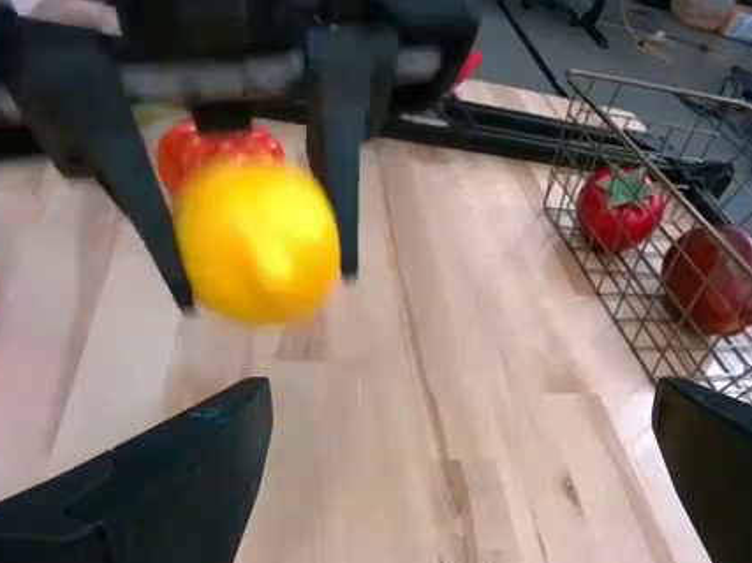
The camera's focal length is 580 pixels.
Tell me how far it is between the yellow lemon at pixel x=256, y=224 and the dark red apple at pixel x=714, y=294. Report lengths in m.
It comes to 0.374 m.
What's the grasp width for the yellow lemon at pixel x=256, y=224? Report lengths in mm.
Close to 46 mm.
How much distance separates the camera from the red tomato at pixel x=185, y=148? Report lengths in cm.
Around 36.3 cm.
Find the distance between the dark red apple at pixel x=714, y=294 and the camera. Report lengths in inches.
Around 16.8 in.
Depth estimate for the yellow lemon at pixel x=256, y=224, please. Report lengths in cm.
15.9 cm from the camera.
